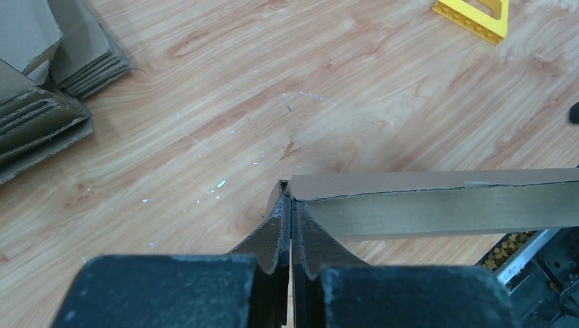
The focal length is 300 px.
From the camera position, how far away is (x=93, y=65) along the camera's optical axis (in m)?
0.255

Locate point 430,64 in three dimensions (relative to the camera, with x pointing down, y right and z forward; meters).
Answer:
(-0.123, 0.164, 0.354)

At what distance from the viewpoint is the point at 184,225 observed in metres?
0.269

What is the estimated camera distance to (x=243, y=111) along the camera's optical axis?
306 mm

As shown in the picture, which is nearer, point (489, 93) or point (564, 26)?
point (489, 93)

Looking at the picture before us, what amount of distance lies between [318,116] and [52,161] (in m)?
0.257

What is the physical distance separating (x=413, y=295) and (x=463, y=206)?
0.145 m

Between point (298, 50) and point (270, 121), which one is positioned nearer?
point (270, 121)

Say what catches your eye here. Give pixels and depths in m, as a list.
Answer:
- box (438,205): 0.153 m

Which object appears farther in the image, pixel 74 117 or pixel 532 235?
pixel 532 235

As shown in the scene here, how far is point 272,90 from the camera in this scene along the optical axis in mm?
317

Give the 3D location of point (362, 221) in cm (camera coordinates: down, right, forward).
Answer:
(2.7, 3.4, 14.8)

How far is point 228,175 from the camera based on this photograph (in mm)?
286

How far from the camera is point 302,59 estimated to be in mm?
332

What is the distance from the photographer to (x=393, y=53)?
1.150 ft

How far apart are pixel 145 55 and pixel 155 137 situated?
0.092 meters

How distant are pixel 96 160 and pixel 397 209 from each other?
269 mm

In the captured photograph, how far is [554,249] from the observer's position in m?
0.306
